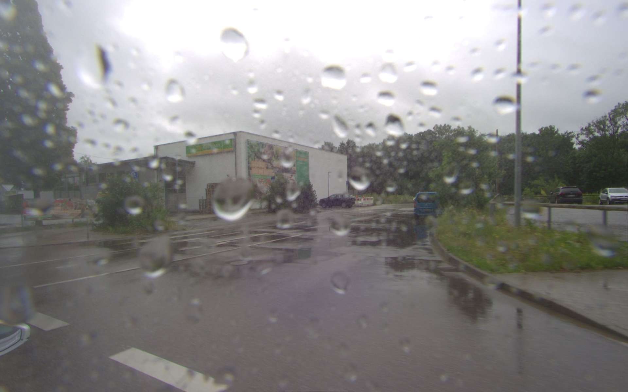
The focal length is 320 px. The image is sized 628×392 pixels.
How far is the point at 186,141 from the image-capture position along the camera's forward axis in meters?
37.6

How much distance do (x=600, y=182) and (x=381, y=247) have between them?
9463cm

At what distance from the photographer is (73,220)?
1974 centimetres

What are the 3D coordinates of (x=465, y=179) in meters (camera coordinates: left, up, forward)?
(-8.19, 1.19, 17.40)

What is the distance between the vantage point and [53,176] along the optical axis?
1946 cm

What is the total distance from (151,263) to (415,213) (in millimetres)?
17225

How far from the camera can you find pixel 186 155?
3771cm

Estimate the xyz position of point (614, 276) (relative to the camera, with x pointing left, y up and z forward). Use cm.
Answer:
(-525, -125, 561)

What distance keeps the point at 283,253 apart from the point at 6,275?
6.00 metres

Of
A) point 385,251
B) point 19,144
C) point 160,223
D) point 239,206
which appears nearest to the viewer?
point 385,251

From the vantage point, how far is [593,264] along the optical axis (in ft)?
19.6

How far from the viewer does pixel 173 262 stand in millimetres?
7934

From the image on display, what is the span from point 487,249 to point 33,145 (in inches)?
917

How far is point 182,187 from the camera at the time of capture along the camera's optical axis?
4391cm

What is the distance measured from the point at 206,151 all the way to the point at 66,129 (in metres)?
15.4

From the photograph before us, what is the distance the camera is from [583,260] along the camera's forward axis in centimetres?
618

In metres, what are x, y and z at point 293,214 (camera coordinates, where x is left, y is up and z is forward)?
(1.67, -0.96, 26.11)

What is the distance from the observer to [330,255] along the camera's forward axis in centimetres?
853

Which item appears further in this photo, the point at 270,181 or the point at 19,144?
the point at 270,181

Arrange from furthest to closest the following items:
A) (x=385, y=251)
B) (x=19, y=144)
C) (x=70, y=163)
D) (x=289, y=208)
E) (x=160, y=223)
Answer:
(x=289, y=208) → (x=70, y=163) → (x=19, y=144) → (x=160, y=223) → (x=385, y=251)

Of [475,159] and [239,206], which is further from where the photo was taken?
[239,206]

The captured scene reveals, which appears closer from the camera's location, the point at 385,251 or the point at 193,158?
the point at 385,251

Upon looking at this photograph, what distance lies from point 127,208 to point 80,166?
42751 millimetres
